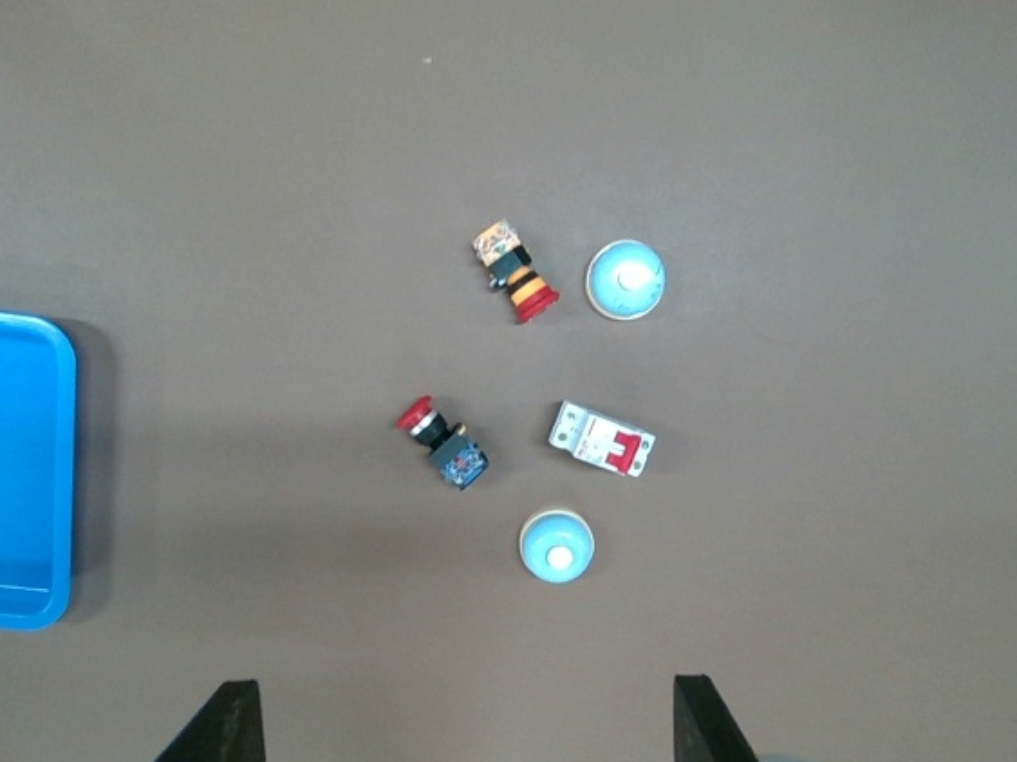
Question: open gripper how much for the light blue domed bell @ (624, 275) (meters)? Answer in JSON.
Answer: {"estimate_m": 0.06}

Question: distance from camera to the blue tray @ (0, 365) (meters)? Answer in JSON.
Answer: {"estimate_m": 0.57}

